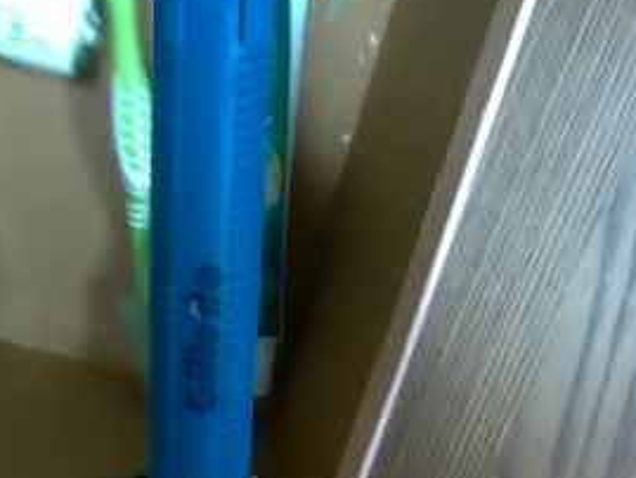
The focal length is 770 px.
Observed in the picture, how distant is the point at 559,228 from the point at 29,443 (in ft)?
0.625

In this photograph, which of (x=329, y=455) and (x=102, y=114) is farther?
(x=102, y=114)

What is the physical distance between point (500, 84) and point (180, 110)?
10.8cm

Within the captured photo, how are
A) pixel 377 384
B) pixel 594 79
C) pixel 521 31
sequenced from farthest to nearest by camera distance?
pixel 594 79, pixel 377 384, pixel 521 31

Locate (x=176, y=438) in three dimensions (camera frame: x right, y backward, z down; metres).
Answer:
(-0.014, -0.074, 0.019)

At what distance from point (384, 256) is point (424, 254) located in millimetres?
24

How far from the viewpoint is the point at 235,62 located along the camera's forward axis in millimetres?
66

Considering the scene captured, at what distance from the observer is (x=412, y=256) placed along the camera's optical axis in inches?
6.88

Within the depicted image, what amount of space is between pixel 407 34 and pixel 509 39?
72mm

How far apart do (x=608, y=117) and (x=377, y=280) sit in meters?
0.124

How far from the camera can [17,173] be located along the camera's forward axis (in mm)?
249

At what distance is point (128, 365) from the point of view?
273 millimetres

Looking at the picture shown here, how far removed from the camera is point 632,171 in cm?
28.2

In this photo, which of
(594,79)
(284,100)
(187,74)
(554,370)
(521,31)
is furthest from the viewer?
(554,370)

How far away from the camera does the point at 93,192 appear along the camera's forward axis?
25.4 centimetres

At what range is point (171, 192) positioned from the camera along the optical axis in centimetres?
6.8

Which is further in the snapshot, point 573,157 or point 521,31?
point 573,157

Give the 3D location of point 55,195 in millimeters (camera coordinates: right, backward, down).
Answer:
(-90, -253, -15)

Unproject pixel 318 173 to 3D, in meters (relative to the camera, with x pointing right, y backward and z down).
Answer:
(-0.001, -0.265, -0.022)

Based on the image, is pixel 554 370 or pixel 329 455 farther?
pixel 554 370

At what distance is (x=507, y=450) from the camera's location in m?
0.303

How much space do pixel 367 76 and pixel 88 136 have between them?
0.094 meters

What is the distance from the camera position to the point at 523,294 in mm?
288
